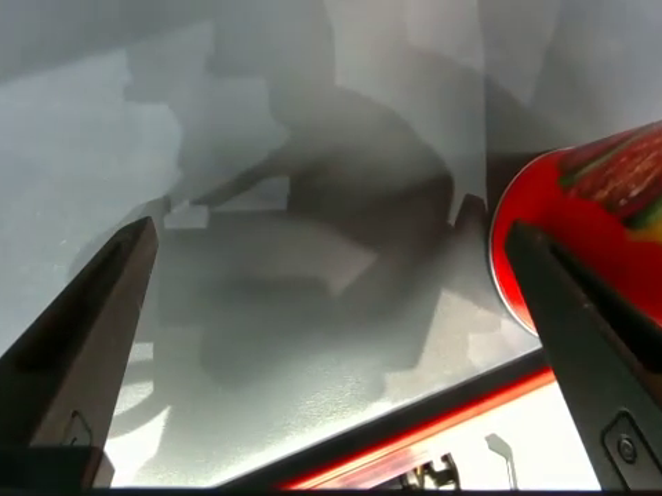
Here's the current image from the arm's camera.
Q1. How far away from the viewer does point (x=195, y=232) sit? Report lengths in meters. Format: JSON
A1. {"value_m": 0.134}

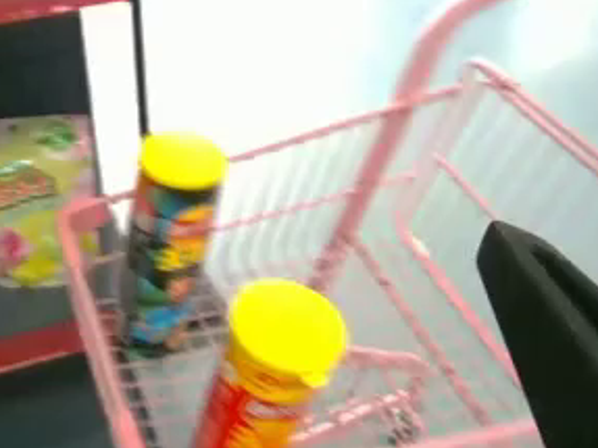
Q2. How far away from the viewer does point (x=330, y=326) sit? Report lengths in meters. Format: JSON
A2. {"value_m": 0.398}

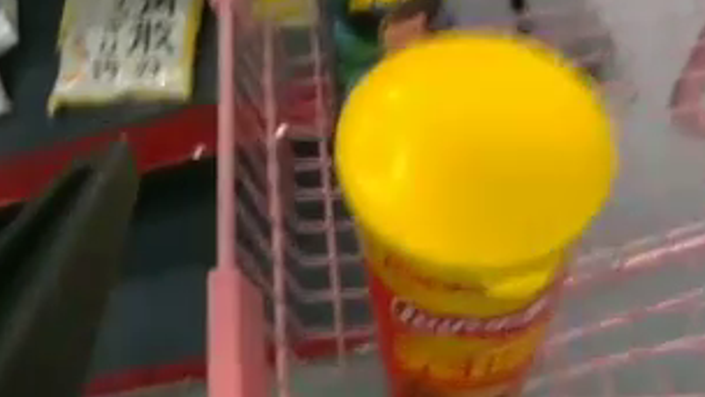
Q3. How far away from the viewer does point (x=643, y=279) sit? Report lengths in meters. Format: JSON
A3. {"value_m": 0.926}

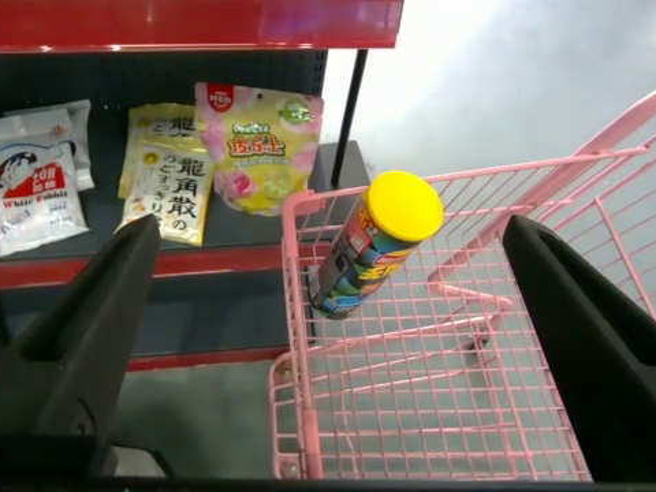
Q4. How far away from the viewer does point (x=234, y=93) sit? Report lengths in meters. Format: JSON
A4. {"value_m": 0.571}

